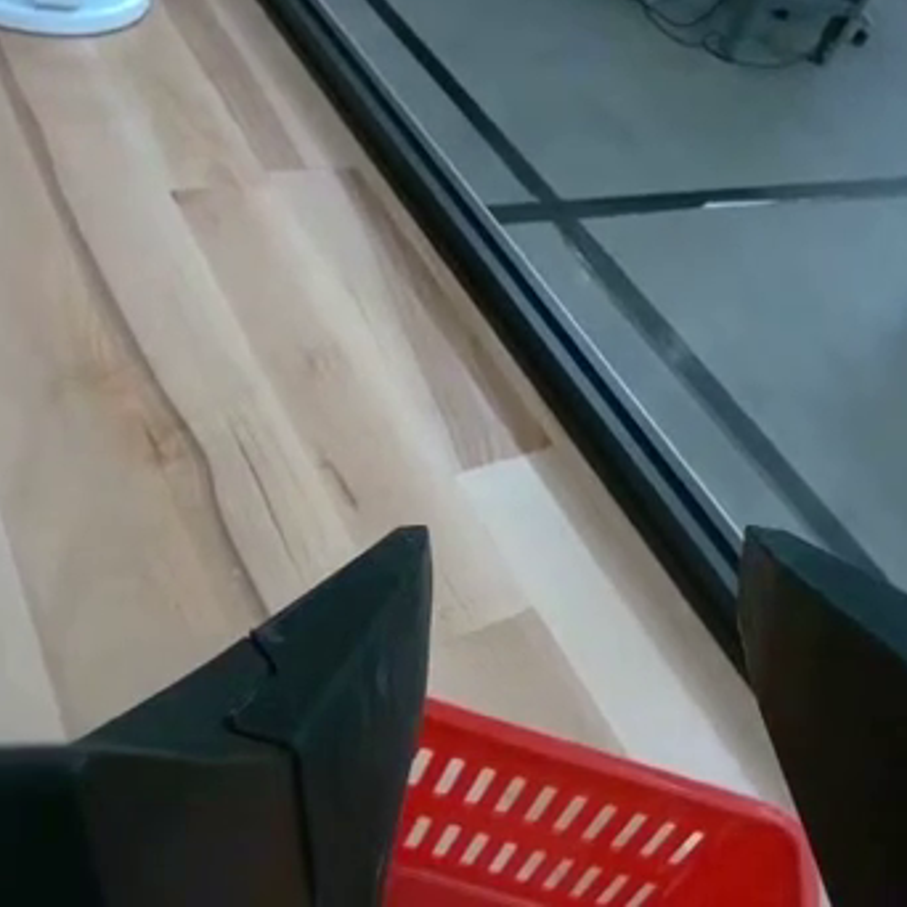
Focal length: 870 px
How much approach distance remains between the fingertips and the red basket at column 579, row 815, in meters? 0.051
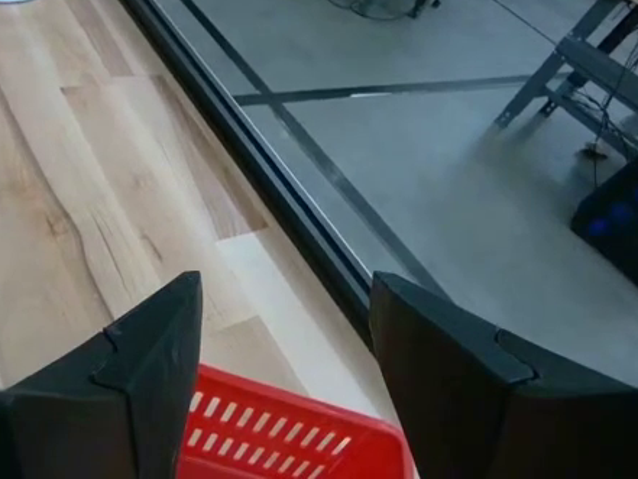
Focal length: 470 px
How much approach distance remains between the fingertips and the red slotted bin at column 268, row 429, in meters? 0.052
